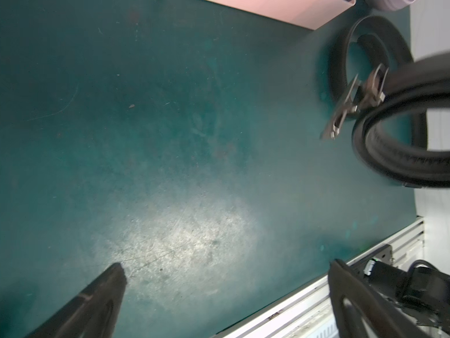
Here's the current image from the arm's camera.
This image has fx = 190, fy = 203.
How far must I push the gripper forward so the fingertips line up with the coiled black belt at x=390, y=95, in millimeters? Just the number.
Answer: 98
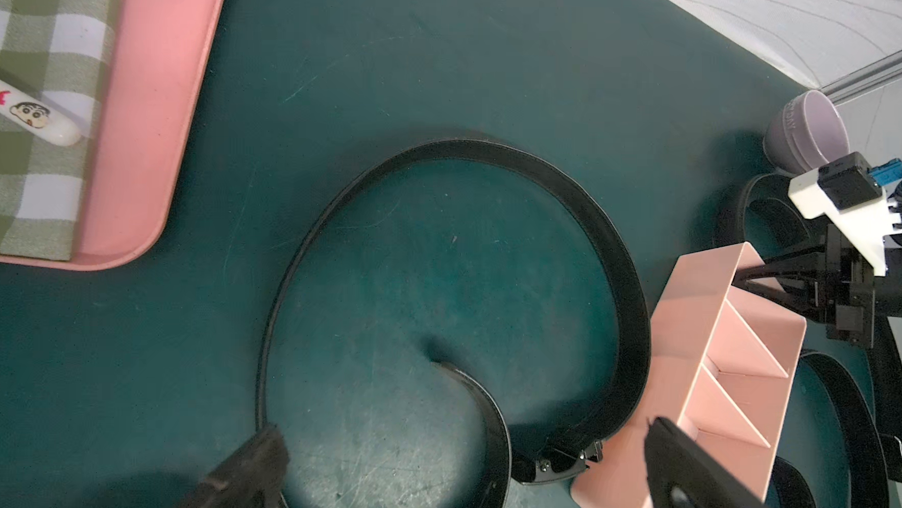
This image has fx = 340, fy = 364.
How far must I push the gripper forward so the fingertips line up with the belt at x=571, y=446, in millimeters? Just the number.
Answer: 117
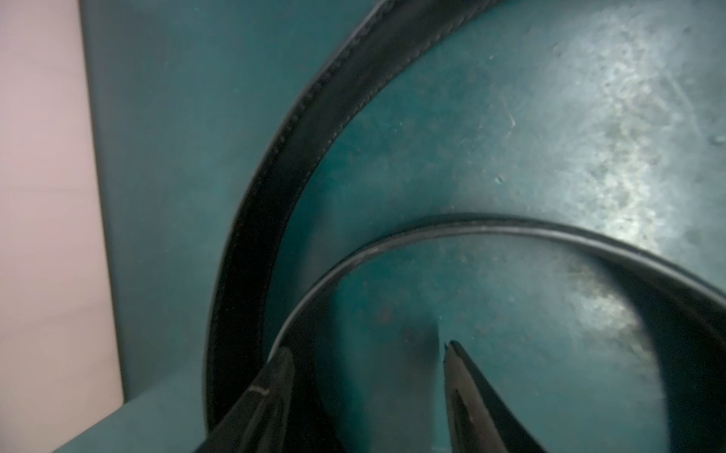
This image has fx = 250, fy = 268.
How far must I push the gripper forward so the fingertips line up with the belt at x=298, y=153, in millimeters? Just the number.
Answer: 46
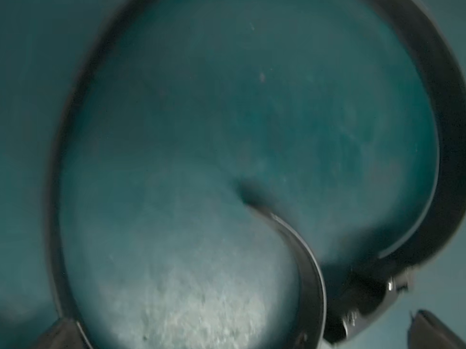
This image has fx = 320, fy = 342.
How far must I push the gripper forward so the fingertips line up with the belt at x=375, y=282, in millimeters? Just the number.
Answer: 103
